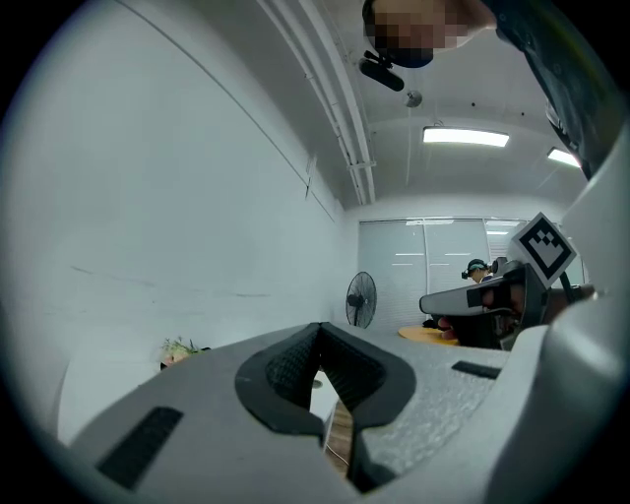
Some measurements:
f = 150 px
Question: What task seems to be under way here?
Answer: A person seems to be handling a pair of hand-held grippers, but the exact task isn't clear.

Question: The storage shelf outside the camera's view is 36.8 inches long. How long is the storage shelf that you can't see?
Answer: The storage shelf is 36.8 inches long.

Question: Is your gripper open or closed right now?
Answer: Tips together, so it looks closed

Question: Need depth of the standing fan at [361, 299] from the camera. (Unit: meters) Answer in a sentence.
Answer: The camera is 1.99 m from the standing fan at [361, 299].

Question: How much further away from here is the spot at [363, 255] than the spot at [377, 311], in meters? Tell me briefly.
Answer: Something like 0.39 m.

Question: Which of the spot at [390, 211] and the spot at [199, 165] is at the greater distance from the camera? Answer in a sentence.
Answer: The spot at [390, 211] is the more distant one.

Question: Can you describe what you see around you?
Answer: I'm looking through a fisheye lens across a white-walled room with ceiling lights, pipes and glass panels at the back. A person with a blurred face leans in at the top, another handheld device with a black-and-white square marker is on the right, and someone wearing a dark cap is in the background. A dark fan stands near the far wall, and black-padded gripper jaws fill the bottom of the view.

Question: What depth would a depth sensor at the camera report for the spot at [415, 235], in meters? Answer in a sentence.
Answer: The depth is 2.30 m.

